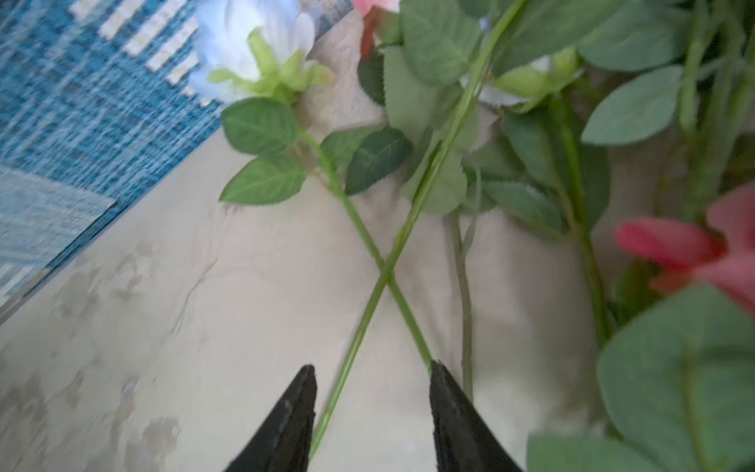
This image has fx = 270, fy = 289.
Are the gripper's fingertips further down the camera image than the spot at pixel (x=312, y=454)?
No.
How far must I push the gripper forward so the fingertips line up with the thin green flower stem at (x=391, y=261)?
Around 0.062m.
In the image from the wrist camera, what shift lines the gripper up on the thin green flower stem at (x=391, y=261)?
0.012m right; 0.009m up.
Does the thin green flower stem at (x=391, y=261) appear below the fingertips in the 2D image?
No.
